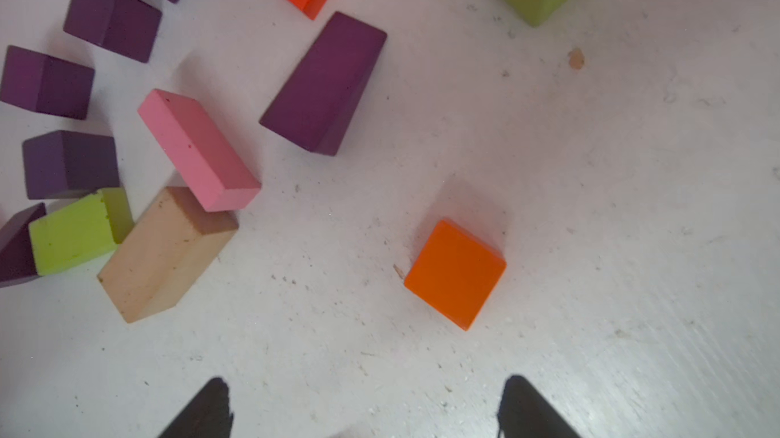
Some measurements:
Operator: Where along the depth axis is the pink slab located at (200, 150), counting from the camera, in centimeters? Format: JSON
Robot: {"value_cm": 17.8}
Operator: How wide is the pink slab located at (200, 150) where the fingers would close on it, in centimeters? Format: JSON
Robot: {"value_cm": 2.9}
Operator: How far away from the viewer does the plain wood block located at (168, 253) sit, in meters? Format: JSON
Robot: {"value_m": 0.180}
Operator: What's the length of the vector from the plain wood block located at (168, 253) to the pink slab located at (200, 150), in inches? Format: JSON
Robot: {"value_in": 1.9}
